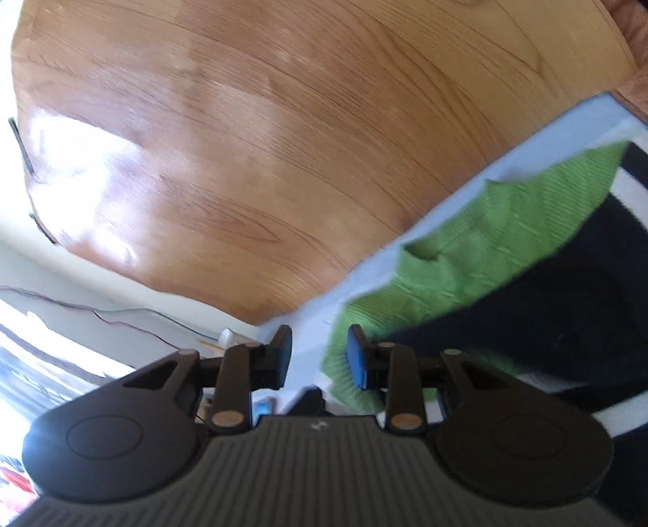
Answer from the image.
Euclidean the surface at (95, 300)–the surface at (368, 350): 80.4 cm
the surface at (341, 6)-to-surface at (95, 300) depth gap: 46.6 cm
depth at the surface at (379, 159): 24.9 cm
